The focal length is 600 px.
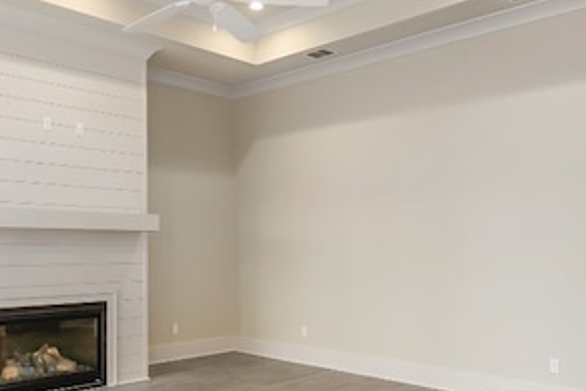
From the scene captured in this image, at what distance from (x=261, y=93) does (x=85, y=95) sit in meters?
2.39

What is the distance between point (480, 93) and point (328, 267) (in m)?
2.28

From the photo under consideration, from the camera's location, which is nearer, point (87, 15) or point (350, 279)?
point (87, 15)

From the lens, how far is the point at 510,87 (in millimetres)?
5249

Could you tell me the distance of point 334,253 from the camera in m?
6.38

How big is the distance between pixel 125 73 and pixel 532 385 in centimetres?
450

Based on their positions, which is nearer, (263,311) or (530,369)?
(530,369)

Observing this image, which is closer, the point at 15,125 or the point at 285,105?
the point at 15,125

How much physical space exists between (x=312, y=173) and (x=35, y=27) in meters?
3.10

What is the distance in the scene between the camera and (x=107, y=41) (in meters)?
5.49

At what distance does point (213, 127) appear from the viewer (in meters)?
7.27

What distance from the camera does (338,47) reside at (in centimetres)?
603

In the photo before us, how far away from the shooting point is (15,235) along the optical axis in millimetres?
4822

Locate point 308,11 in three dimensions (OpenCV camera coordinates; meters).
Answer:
(0.12, -1.75, 6.00)

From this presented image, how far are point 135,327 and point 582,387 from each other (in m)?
3.85

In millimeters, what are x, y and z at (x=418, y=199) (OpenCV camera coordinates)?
(1157, 57, 5769)

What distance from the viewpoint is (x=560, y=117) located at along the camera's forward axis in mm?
4958

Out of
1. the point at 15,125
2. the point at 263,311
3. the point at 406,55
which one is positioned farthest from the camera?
the point at 263,311

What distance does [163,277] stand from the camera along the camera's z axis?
657 cm

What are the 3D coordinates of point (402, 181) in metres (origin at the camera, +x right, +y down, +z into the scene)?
(1.03, -0.12, 5.90)

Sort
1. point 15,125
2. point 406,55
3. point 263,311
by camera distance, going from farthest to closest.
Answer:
point 263,311, point 406,55, point 15,125

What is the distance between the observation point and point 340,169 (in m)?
6.41

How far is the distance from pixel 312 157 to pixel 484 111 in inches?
76.3
